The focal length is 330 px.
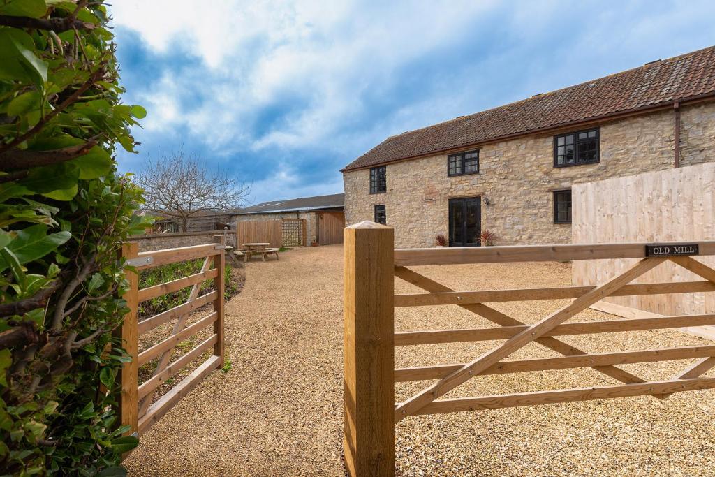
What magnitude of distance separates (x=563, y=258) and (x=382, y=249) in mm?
1253

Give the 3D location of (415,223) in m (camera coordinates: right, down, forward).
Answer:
(2.96, -0.79, 17.09)

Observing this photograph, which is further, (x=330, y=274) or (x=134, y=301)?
(x=330, y=274)

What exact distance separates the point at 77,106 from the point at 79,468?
1.55 m

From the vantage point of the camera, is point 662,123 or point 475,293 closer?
point 475,293

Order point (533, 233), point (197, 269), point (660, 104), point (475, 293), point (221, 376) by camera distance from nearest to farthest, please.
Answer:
point (475, 293), point (221, 376), point (197, 269), point (660, 104), point (533, 233)

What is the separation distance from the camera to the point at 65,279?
137cm

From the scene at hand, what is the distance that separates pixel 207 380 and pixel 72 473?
6.40 feet

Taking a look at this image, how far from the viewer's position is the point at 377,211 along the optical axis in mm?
18938

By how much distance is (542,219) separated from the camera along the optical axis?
41.4 feet

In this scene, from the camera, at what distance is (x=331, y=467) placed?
7.18 feet

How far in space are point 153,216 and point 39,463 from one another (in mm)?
1202

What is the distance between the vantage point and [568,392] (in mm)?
2393

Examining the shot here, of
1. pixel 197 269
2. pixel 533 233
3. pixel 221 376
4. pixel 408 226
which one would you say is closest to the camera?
pixel 221 376

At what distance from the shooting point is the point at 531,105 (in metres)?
14.9

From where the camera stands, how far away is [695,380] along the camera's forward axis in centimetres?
260

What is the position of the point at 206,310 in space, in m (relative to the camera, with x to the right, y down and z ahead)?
(-2.70, 1.28, 5.94)

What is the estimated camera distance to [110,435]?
5.27 ft

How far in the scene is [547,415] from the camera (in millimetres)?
2744

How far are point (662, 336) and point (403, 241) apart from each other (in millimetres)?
13130

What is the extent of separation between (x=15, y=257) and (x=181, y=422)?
259cm

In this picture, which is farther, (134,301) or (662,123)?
(662,123)

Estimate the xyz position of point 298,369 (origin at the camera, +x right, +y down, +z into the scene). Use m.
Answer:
(-0.65, 1.45, 3.67)
